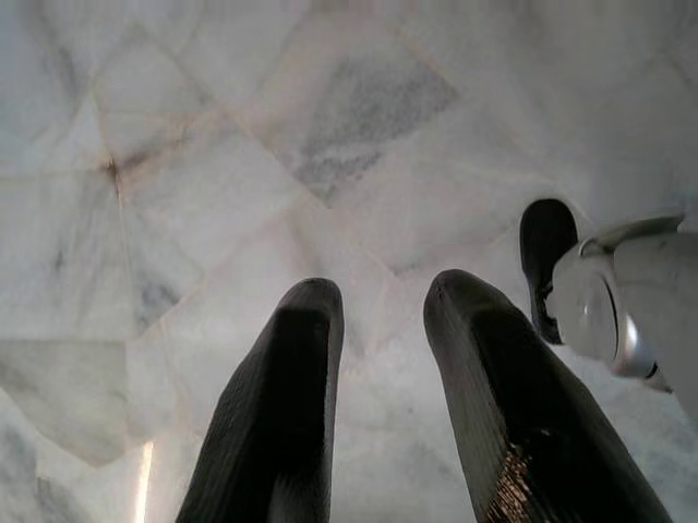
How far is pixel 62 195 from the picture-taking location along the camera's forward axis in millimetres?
823

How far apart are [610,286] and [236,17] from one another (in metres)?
0.658

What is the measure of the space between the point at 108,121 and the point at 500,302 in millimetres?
864

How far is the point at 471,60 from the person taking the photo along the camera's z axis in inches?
23.90

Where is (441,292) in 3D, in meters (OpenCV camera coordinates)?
(0.019, 0.007, 0.096)

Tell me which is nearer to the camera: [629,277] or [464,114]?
[629,277]

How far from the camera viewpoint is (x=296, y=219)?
691 mm

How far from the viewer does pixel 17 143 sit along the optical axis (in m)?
0.846

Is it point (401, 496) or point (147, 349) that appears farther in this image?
point (147, 349)

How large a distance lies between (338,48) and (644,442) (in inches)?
27.84

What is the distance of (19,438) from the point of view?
0.918m

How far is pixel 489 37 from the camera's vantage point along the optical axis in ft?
1.967

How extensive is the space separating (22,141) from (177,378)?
0.543m

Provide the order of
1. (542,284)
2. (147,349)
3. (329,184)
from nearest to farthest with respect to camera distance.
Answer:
(542,284)
(329,184)
(147,349)

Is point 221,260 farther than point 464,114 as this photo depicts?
Yes

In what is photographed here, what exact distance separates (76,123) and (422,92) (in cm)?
61.9

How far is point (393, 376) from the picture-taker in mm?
679

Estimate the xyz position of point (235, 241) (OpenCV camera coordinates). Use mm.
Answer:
(-190, -31, 721)

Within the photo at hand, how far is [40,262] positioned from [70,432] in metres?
0.342

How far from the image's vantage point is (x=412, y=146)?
2.088 feet

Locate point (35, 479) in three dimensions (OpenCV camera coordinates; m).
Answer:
(-0.654, 0.453, 0.917)

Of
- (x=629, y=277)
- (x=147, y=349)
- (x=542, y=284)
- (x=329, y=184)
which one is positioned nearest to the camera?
(x=629, y=277)

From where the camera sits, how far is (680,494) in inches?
24.19
